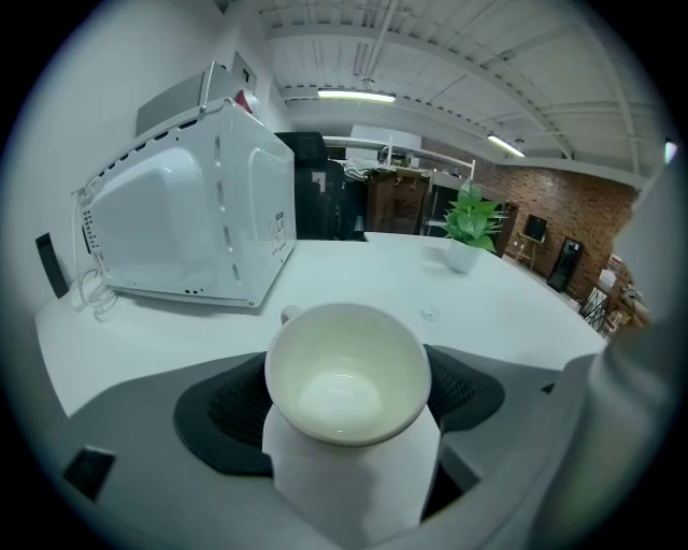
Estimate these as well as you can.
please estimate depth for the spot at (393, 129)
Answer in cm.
283.1 cm
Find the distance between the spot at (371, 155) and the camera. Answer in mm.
4433 mm
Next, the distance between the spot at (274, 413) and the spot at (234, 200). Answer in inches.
8.3 in
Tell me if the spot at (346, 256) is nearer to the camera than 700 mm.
yes
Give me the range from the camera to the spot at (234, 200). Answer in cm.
14.0 cm
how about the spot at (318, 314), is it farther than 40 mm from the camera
yes
